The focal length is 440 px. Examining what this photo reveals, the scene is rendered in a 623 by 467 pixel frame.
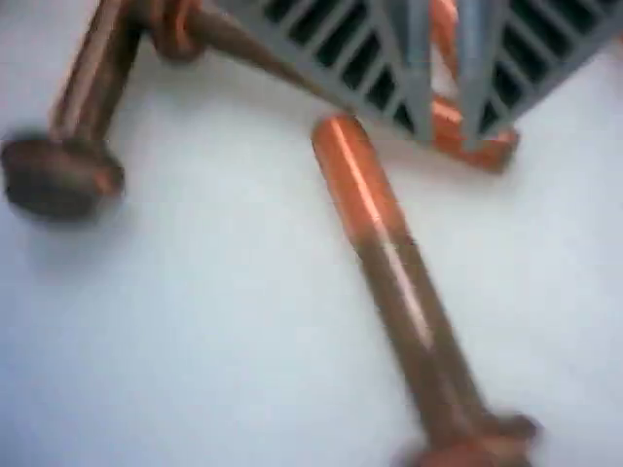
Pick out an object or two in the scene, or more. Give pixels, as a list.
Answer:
- bolt [389, 244]

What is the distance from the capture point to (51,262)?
18.7cm

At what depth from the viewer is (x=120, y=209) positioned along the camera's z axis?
0.578 feet

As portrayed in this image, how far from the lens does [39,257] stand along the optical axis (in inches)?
7.33
